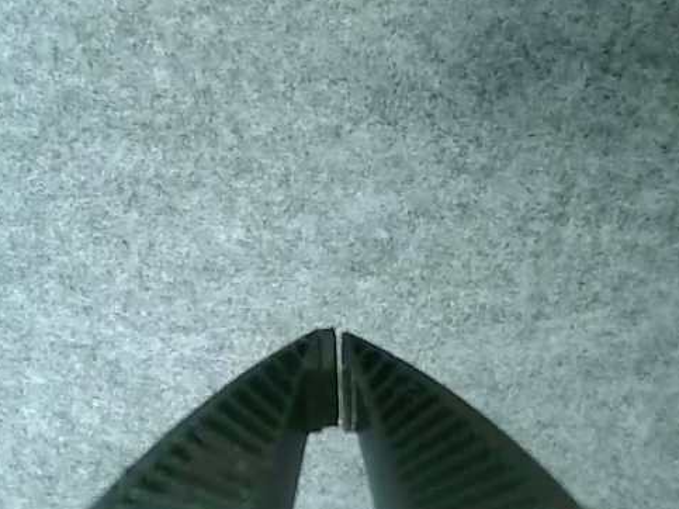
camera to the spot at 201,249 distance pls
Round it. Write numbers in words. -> twenty-two centimetres
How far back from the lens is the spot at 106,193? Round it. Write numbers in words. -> twenty-two centimetres
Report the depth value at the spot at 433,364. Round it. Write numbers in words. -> twenty-three centimetres
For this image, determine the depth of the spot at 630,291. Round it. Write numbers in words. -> twenty-one centimetres
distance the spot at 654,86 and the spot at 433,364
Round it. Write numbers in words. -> twelve centimetres
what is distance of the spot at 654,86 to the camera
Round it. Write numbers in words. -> nineteen centimetres
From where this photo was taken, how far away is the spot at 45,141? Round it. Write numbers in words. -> twenty-two centimetres
